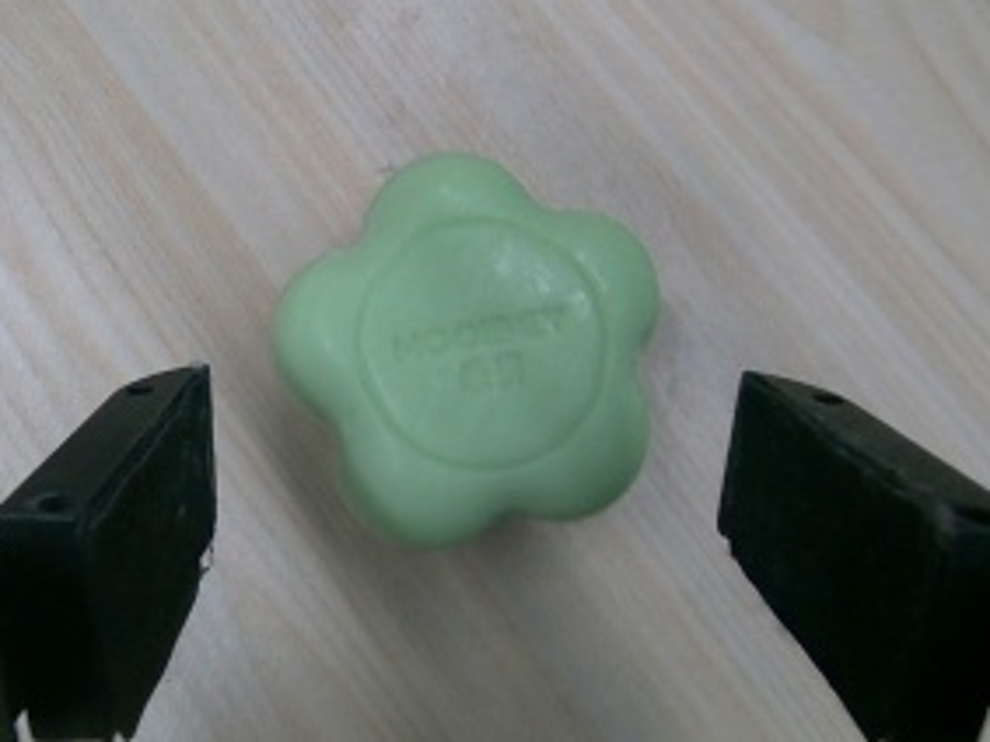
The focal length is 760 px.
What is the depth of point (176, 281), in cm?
15.0
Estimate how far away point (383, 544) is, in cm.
14.7
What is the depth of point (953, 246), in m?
0.161
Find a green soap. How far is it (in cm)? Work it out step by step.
Location: (463, 330)
Opposite edges: (289, 381), (655, 304)
Span in pixels = sqrt((655 - 289)^2 + (381 - 304)^2) = 374 px
Real span: about 6.0 cm
Distance = focal length * real span / span in pixels = 760 * 6.0 / 374 = 12.2 cm
